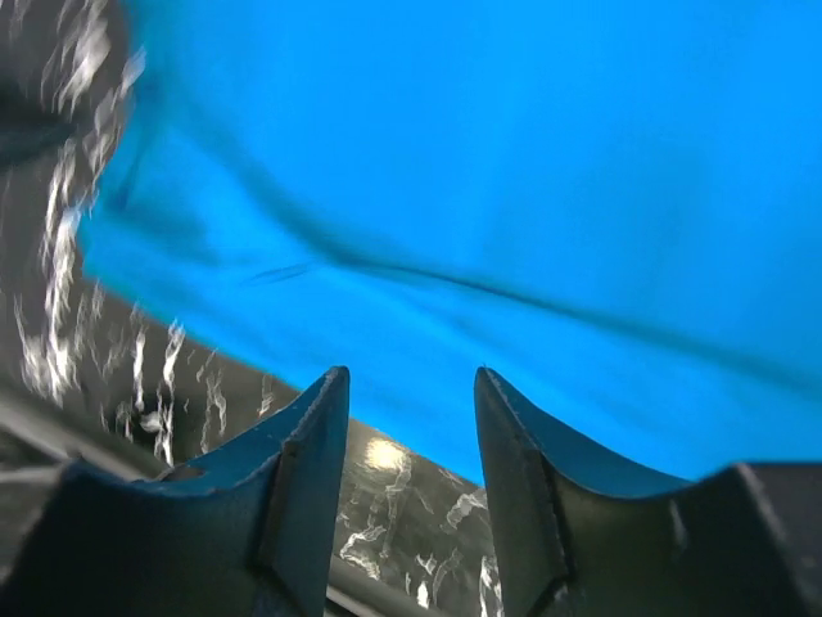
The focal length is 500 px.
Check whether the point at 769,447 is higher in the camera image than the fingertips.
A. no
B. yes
A.

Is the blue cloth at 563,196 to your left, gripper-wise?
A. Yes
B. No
B.

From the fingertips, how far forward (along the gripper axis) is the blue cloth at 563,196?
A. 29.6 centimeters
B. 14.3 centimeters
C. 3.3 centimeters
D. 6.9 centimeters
B.

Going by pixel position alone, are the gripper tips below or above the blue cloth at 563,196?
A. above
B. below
B.

